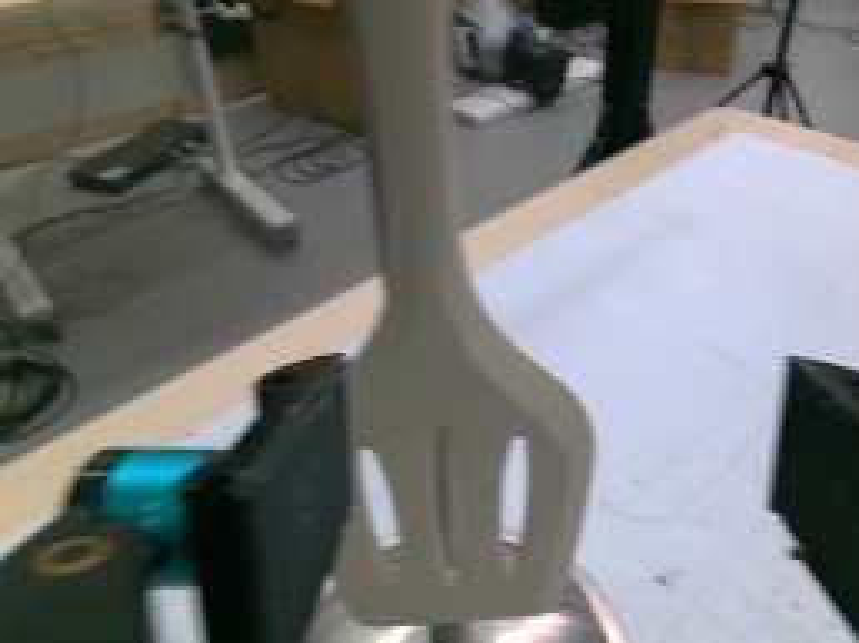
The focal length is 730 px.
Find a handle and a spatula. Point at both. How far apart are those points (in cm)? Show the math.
Handle: pixel (427, 201), depth ≈ 14.7 cm
Spatula: pixel (451, 394), depth ≈ 17.5 cm
Gap across the image ≈ 4.0 cm
Depth gap = 17.5 - 14.7 = 2.8 cm
Distance = √(gap across the image² + depth gap²) = √(4.0² + 2.8²) = 4.9 cm
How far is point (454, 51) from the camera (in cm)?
244.5
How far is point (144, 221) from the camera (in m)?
1.88
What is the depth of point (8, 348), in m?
1.47
